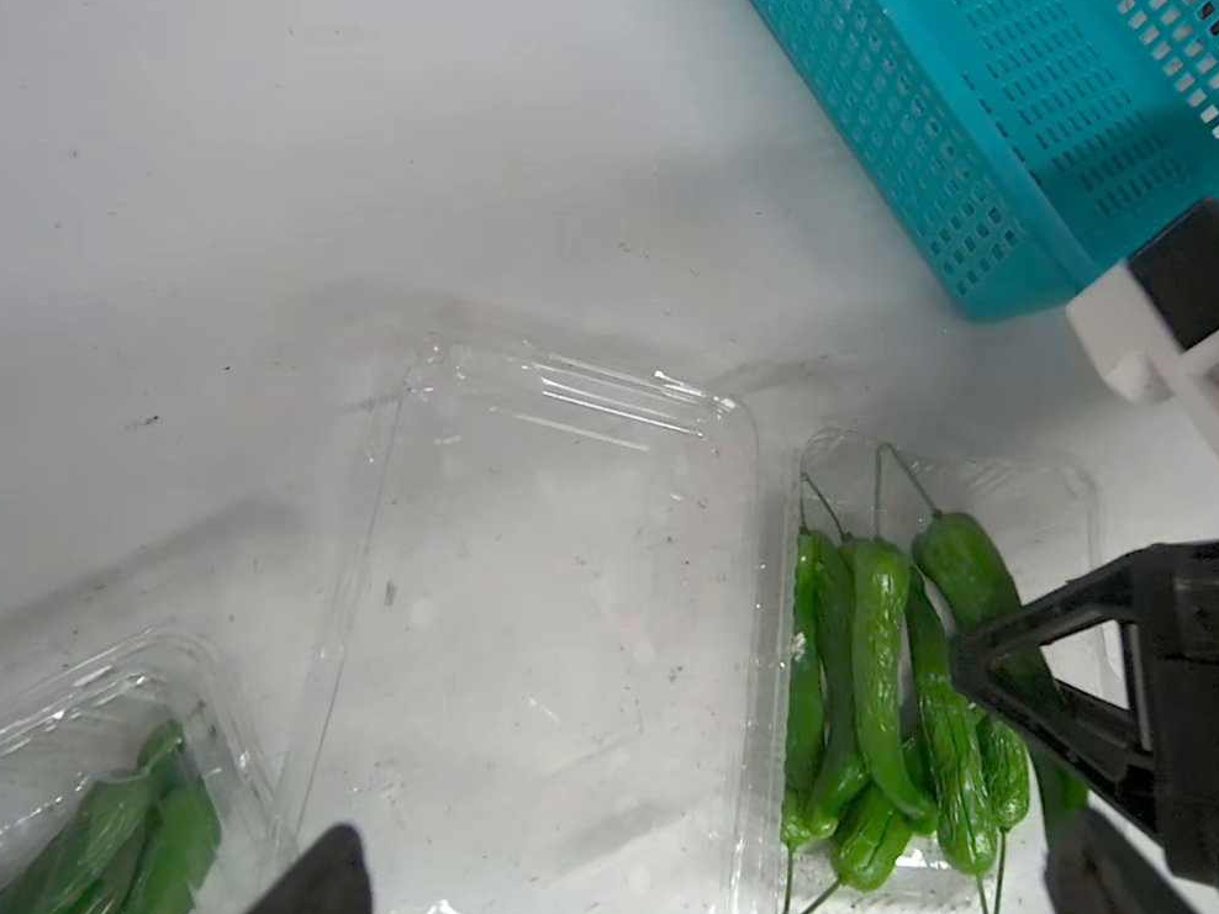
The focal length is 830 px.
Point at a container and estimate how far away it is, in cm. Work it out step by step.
Position in the image: (531, 680)
Opposite edges: (319, 649), (750, 695)
Size in the image = √((750 − 319)² + (695 − 649)²) = 433 px
Real size ≈ 15.7 cm
Depth = focal length × real size / size in the image = 830 × 15.7 / 433 = 30.1 cm
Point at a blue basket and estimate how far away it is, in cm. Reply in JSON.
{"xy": [1090, 22], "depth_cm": 47.6}
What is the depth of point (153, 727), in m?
0.27
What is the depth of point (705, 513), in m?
0.34
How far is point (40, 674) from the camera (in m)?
0.27
